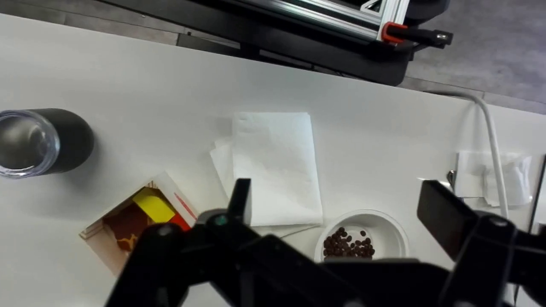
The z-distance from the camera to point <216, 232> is 10.8 cm.
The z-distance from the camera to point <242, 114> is 49.3 cm.
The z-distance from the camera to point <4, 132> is 36.9 cm.
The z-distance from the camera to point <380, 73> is 55.6 cm.
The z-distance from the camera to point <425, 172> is 53.5 cm.
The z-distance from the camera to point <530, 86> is 143.3 cm.
